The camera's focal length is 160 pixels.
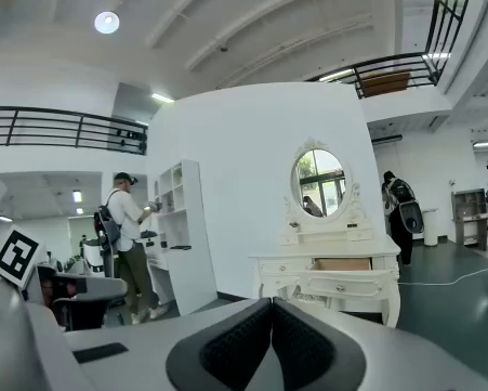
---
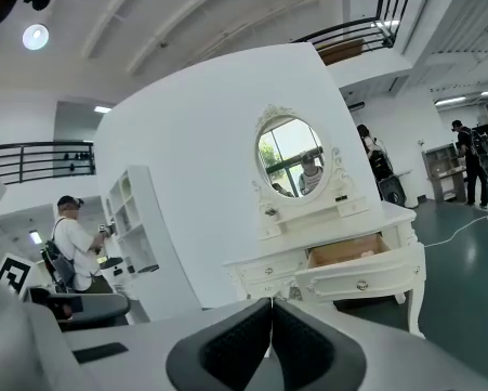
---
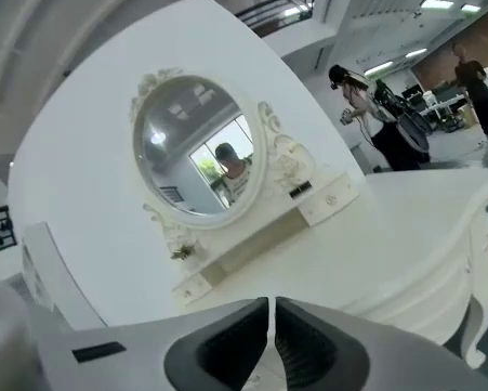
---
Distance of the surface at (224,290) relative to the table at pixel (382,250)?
0.4 meters

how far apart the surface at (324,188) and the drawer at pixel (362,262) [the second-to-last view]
0.7 meters

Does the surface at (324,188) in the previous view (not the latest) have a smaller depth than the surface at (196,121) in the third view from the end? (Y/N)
Y

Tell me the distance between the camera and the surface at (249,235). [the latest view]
0.5 meters

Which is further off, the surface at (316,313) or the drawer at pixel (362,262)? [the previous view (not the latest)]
the drawer at pixel (362,262)

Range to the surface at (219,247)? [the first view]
1.9 meters

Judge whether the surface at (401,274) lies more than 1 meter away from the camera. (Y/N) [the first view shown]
Y

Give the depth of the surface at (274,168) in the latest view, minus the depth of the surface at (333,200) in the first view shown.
-0.6 meters

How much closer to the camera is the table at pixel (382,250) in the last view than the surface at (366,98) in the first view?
1.9 meters

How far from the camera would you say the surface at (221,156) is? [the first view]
1.9 meters

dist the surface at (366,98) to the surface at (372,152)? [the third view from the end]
2.0 meters

